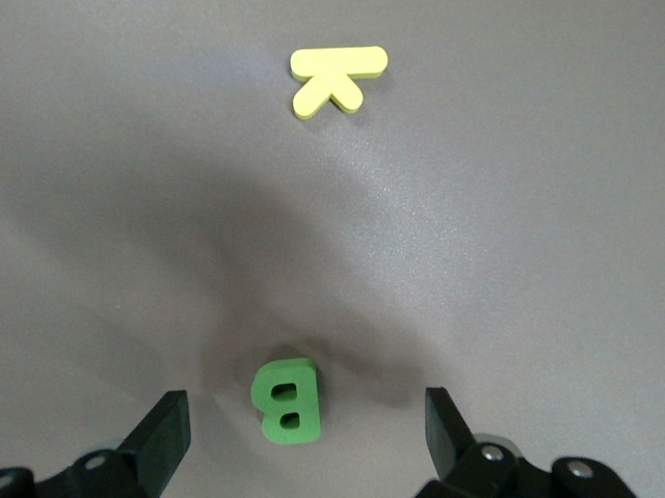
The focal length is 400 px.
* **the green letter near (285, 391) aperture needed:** 23 millimeters
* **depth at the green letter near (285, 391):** 152 millimeters
